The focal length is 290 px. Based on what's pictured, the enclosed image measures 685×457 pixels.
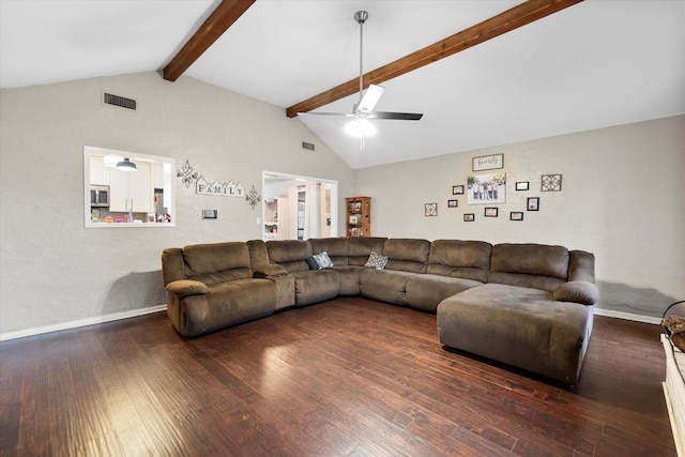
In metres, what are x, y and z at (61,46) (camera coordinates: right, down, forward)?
(-2.57, -1.66, 2.68)

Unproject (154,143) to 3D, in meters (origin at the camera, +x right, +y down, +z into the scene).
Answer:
(-2.70, -1.21, 4.21)

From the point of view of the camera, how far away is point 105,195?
5348mm

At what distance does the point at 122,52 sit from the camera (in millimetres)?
3279

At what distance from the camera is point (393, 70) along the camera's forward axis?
396 centimetres

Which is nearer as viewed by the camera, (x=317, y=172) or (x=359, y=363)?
(x=359, y=363)

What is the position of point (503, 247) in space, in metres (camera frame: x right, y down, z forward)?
(2.27, 0.27, 4.13)

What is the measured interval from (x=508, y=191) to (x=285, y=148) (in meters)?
4.21

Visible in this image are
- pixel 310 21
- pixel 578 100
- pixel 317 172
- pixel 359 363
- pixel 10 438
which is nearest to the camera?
pixel 10 438

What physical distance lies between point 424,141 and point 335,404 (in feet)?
16.1

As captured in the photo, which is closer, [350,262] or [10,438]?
[10,438]

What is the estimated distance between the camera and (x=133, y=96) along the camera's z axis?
157 inches

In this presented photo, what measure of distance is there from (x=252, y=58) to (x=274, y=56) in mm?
330

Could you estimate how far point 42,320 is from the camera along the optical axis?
3.36 meters

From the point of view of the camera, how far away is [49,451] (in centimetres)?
160

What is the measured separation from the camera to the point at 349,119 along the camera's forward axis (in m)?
5.48

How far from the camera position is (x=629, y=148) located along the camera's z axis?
12.9ft

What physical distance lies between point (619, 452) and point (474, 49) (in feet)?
12.6

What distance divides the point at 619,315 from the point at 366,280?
3.49 m

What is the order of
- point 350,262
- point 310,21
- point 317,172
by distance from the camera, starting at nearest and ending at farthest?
1. point 310,21
2. point 350,262
3. point 317,172

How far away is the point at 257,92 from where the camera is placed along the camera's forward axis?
5113 millimetres

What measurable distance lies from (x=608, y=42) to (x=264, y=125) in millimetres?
4902
